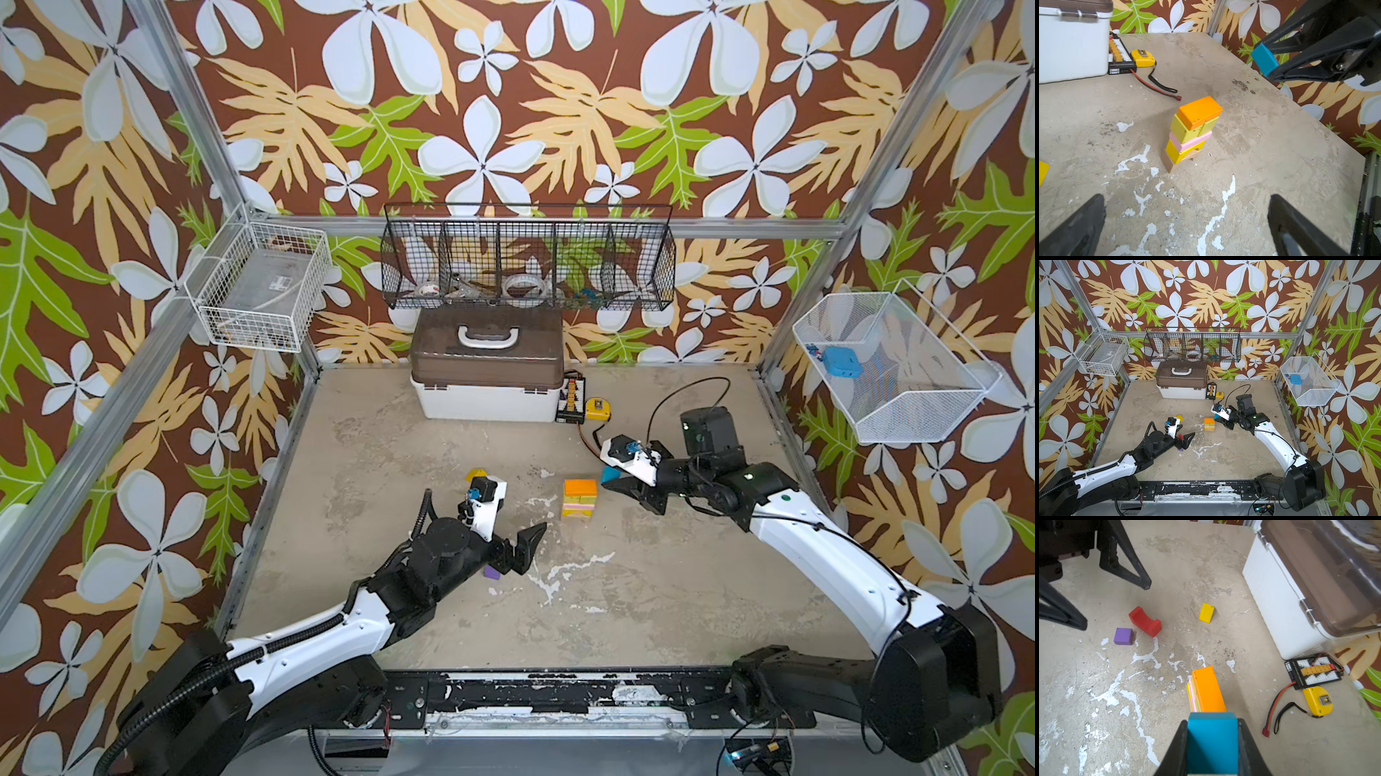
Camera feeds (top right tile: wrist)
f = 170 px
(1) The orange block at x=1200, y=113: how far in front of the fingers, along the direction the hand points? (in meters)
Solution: 0.129m
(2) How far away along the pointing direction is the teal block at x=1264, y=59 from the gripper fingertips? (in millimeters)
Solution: 112mm
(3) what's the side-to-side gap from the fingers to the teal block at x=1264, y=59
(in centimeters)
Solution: Right 8.2cm
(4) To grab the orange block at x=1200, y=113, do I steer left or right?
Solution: Right
